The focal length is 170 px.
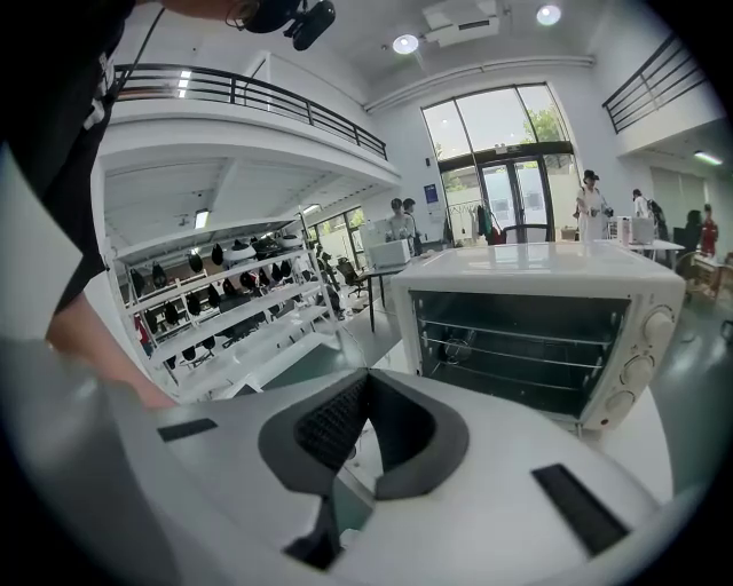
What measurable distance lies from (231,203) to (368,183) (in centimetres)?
354.8

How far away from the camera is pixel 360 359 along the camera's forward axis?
1.695 m

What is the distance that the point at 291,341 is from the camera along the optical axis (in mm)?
2745

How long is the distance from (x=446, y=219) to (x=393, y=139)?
2.784m

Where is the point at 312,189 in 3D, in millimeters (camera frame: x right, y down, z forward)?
(-1289, -2245, 3599)

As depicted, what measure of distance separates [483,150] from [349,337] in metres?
5.169

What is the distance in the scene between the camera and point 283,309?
8.565 ft

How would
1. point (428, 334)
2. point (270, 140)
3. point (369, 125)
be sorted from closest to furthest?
point (428, 334) < point (270, 140) < point (369, 125)

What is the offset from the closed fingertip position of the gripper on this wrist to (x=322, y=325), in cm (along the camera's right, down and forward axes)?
(-81.1, 64.9, 290.7)

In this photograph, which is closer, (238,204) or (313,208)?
(238,204)

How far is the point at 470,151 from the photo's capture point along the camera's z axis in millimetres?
3329

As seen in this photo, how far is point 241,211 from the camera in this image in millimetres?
3599

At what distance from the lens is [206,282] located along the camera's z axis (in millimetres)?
1238

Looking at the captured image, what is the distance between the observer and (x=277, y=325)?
2188 mm

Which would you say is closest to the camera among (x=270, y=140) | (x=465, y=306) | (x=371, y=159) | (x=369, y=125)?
(x=465, y=306)

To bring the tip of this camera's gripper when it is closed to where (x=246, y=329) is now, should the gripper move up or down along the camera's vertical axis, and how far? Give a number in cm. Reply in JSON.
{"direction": "down", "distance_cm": 59.0}

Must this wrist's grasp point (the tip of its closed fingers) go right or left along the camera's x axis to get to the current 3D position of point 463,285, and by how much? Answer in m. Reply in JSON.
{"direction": "right", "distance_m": 0.144}

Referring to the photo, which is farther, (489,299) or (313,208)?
(313,208)

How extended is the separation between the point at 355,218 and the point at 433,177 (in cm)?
291.4

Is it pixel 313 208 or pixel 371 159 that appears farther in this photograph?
pixel 313 208

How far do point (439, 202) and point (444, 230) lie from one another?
2.520 feet

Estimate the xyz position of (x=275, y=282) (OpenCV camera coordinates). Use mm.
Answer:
(-1381, -66, 2409)

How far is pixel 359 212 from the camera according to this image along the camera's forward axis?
5.735 m

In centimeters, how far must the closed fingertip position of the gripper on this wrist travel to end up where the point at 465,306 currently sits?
23.6

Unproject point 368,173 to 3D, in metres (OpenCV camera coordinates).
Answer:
(0.004, -2.274, 3.123)

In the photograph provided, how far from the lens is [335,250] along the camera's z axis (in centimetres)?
671.3

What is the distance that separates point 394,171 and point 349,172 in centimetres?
168.9
